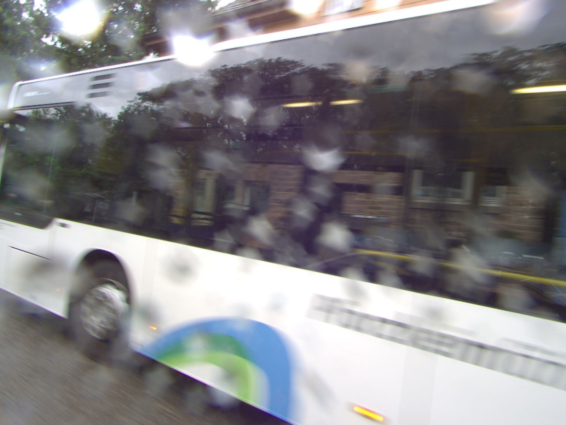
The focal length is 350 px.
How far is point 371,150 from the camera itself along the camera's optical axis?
4.15m

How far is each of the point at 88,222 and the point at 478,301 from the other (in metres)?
4.13

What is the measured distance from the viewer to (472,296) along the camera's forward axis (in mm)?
3212

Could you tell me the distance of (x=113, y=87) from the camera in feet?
11.8

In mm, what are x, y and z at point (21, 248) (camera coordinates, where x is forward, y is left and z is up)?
(4016, 2923, -388)

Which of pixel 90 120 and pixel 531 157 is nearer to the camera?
pixel 531 157

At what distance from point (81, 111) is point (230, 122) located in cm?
172

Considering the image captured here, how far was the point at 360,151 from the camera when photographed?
13.8ft

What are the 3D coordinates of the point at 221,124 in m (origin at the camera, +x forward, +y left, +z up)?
(4.91, 0.85, 1.17)

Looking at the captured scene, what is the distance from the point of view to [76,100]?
3680 millimetres

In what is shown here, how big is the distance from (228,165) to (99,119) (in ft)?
7.02

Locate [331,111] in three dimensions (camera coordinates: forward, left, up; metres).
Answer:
(2.05, -0.29, 0.57)

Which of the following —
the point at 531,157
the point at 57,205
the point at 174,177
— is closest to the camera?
the point at 174,177

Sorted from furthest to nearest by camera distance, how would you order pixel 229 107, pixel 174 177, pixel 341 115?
pixel 174 177, pixel 229 107, pixel 341 115

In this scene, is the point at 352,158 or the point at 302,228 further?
the point at 352,158

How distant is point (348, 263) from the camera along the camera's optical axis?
2205 millimetres

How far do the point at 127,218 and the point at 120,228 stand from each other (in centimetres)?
14

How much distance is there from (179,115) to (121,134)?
1.56m

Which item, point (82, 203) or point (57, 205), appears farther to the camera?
point (57, 205)

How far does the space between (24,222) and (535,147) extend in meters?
5.56

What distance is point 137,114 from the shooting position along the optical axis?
4.16 m

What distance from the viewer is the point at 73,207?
3.64 m

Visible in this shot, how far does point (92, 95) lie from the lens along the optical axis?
3.63 meters
